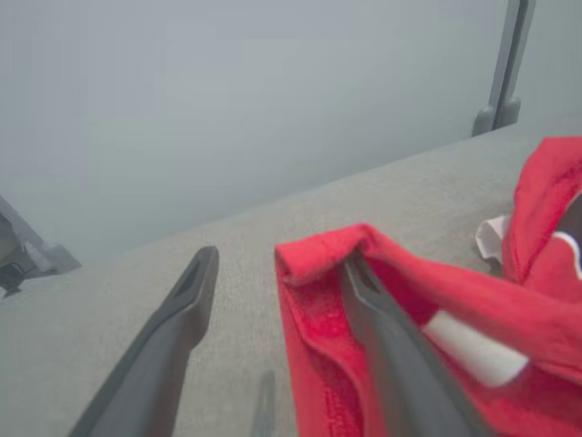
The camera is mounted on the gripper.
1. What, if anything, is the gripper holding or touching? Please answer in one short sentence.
The gripper appears to be touching a piece of red fabric with its right finger.
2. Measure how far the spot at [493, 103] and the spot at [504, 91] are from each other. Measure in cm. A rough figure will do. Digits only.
3
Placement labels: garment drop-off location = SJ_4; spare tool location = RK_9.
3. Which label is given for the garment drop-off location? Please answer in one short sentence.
The garment drop-off location is labelled SJ_4.
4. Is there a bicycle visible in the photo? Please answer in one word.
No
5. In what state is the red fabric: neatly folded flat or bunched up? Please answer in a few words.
Bunched up
